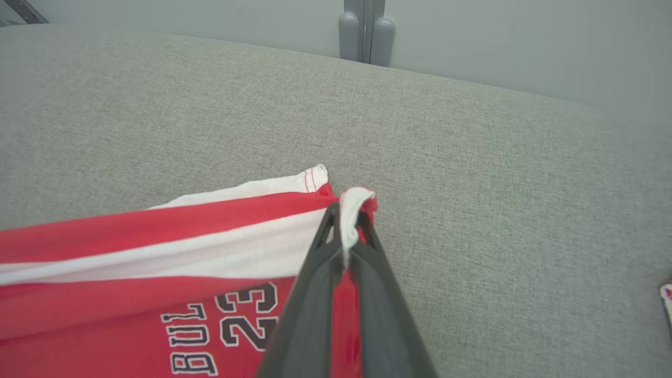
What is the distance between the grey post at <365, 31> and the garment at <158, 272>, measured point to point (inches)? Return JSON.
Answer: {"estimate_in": 20.5}
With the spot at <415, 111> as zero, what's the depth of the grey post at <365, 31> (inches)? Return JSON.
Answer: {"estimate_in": 10.6}
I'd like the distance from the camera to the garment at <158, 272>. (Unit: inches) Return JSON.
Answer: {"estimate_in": 6.4}
